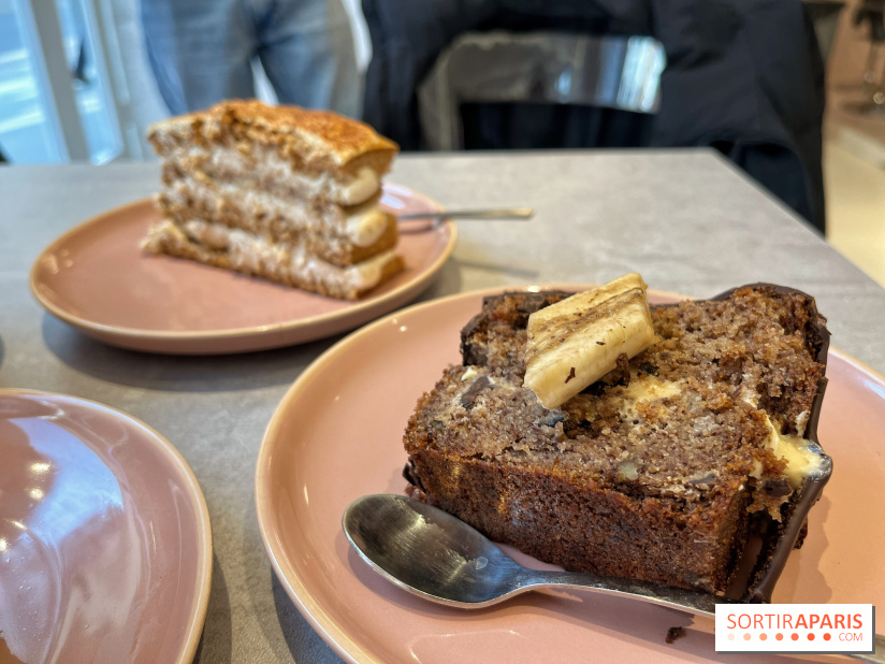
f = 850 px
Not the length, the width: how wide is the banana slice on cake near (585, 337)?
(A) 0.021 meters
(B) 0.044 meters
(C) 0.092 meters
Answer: (A) 0.021 meters
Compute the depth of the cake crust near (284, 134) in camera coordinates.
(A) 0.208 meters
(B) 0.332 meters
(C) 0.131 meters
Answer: (B) 0.332 meters
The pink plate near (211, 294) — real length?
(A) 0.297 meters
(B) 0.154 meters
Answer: (B) 0.154 meters
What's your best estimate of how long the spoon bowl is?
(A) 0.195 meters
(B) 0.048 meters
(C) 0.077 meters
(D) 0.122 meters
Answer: (B) 0.048 meters
